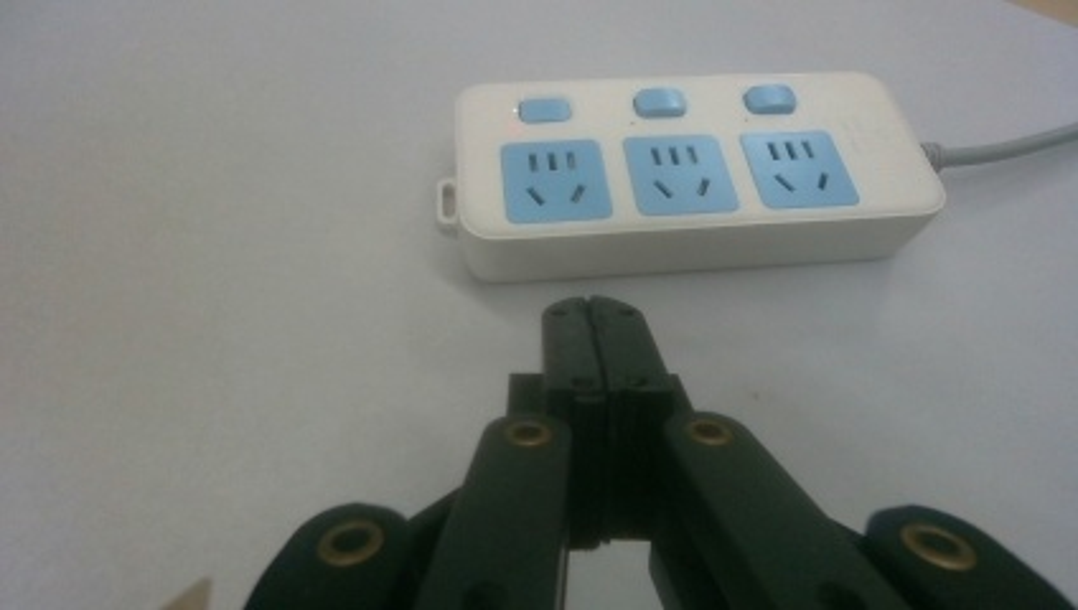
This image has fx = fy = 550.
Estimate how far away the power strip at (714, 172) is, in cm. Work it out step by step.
True size ~ 17.5 cm
Endpoints: (442, 185), (927, 162)
Size in pixels = sqrt((927 - 442)**2 + (185 - 162)**2) = 486 px
Distance from the camera = focal length * true size / size in pixels = 550 * 17.5 / 486 = 19.8 cm
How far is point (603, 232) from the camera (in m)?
0.17
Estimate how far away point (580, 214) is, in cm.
17.7
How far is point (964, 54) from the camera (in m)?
0.27
